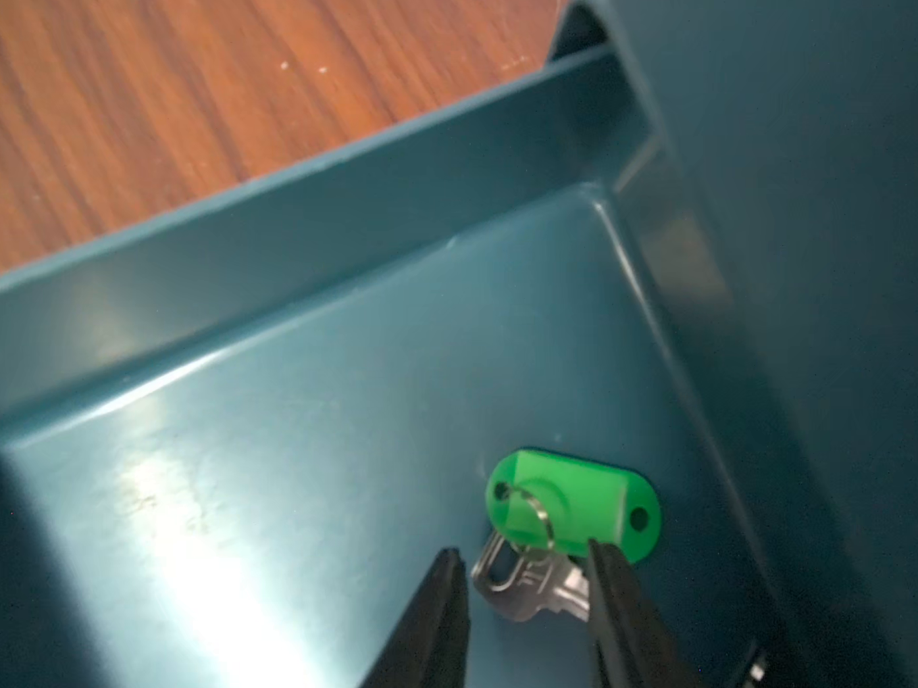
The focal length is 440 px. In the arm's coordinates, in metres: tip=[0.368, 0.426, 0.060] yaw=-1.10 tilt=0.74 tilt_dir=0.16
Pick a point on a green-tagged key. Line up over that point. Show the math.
Green-tagged key: pixel (561, 502)
Going straight down, the gripper lands at: (478, 542)
Error right in the picture ~ 0.022 m
Error up in the picture ~ 0.010 m
Picture right, in the arm's axes = (cos(yaw), sin(yaw)) = (cos(-1.10), sin(-1.10)) = (0.454, -0.891)
Picture up, in the arm's axes = (-sin(yaw), cos(yaw)) = (0.891, 0.454)
Move = error right * picture right + error up * picture up = 0.022 * (0.454, -0.891) + 0.010 * (0.891, 0.454) = (0.019, -0.015) m
Target = tip + move = (0.368, 0.426) + (0.019, -0.015) = (0.387, 0.411) m
Distance to move = sqrt(0.019**2 + (-0.015)**2) = 0.024 m
Already lined up (within 0.02 m)? 0.024 >= 0.02, so no
